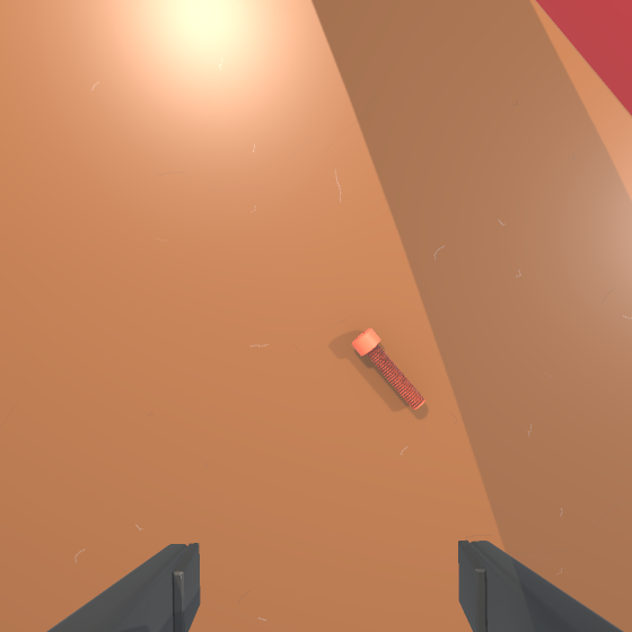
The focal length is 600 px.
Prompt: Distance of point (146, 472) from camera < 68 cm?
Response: yes

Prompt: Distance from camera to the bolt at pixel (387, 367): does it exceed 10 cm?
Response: yes

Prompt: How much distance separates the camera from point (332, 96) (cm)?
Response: Roughly 29.2 cm.

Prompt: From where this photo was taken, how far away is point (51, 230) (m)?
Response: Its depth is about 0.297 m.

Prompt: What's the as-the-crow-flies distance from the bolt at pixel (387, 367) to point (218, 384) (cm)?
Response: roughly 8.3 cm

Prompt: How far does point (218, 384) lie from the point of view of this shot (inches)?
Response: Point (218, 384) sits about 11.7 in away.

